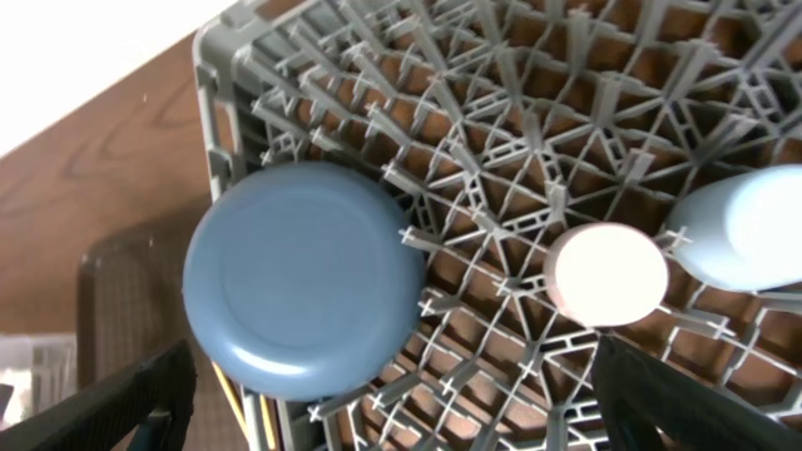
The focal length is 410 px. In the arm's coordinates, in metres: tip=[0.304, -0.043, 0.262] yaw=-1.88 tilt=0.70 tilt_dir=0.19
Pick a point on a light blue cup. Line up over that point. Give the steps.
Light blue cup: at (739, 214)
Where the gripper would land: (517, 319)
Error right in the image ≈ 0.124 m
Error up in the image ≈ 0.061 m
Image right, in the arm's axes = (cos(yaw), sin(yaw)) = (cos(-1.88), sin(-1.88)) = (-0.304, -0.953)
Image up, in the arm's axes = (-sin(yaw), cos(yaw)) = (0.953, -0.304)
Move = error right * image right + error up * image up = 0.124 * (-0.304, -0.953) + 0.061 * (0.953, -0.304) = (0.020, -0.137) m
Goal = tip + move = (0.304, -0.043) + (0.020, -0.137) = (0.324, -0.180) m
Distance to move = sqrt(0.020^2 + (-0.137)^2) = 0.138 m
Lined up before the move (within 0.02 m)? 0.138 >= 0.02, so no
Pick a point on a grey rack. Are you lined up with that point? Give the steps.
Grey rack: at (524, 154)
Where the gripper would land: (517, 319)
Error right in the image ≈ 0.012 m
Error up in the image ≈ 0.138 m
Image right, in the arm's axes = (cos(yaw), sin(yaw)) = (cos(-1.88), sin(-1.88)) = (-0.304, -0.953)
Image up, in the arm's axes = (-sin(yaw), cos(yaw)) = (0.953, -0.304)
Move = error right * image right + error up * image up = 0.012 * (-0.304, -0.953) + 0.138 * (0.953, -0.304) = (0.128, -0.053) m
Goal = tip + move = (0.304, -0.043) + (0.128, -0.053) = (0.432, -0.096) m
Distance to move = sqrt(0.128^2 + (-0.053)^2) = 0.139 m
Lined up (within 0.02 m)? 0.139 >= 0.02, so no
